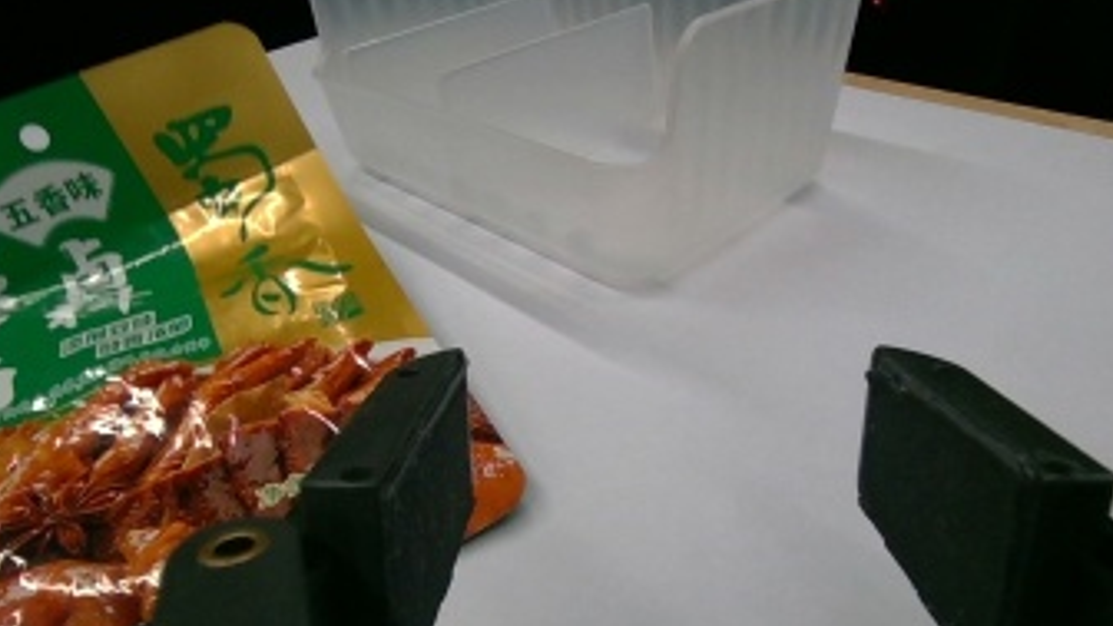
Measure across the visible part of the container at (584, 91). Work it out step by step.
Actual span ~ 22.8 cm
Edges: (336, 119), (829, 119)
Span in pixels = 829 - 336 = 493 px
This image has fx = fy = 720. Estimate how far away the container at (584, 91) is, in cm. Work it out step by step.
Depth = focal length * actual span / span in pixels = 720 * 22.8 / 493 = 33.3 cm
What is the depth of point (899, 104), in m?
0.393
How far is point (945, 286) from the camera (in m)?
0.258
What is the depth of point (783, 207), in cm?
31.0
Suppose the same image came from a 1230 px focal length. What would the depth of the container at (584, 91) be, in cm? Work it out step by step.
Depth = focal length * actual span / span in pixels = 1230 * 22.8 / 493 = 56.9 cm
